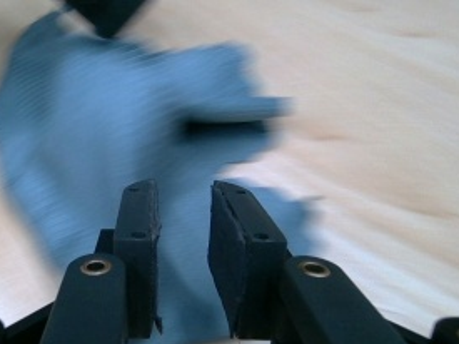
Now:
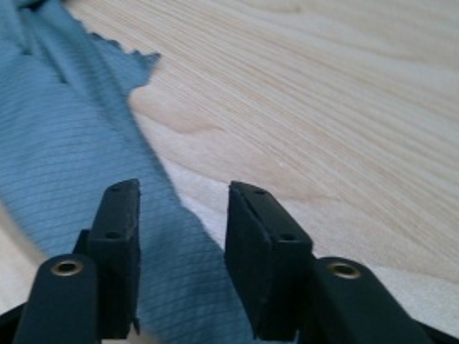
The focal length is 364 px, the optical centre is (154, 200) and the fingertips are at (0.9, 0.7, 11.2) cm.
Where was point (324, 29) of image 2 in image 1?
[446, 56]
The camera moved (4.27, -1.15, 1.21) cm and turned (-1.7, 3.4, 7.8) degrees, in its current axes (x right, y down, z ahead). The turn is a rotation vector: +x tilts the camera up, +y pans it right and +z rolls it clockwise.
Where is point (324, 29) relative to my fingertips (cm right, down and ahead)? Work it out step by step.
Same point in image 1: (446, 56)
Lens distortion: small
Without the rotation = (446, 56) rotated by (1.7, -3.4, -7.8) degrees = (394, 14)
Shift in x = 394 - 324 = 70 px
Pixels from centre = 394 - 154 = 240 px
Depth = (focal length * move right - pixels from centre * move ahead) / shift = (364 * 4.27 - 240 * 1.21) / 70 = (1554.28 - 290.4) / 70 = 1263.88 / 70 = 18.1 cm
Right of the camera = (x - centre x) * depth / focal length = (324 - 154) * 18.1 / 364 = 8.5 cm
Down from the camera = (y - centre y) * depth / focal length = (29 - 200) * 18.1 / 364 = -8.5 cm
Offset = (right, down, depth) - fingertips = (8.5, -8.5, 18.1) - (0.9, 0.7, 11.2) = (7.6, -9.2, 6.9) cm
Between the fingers? no
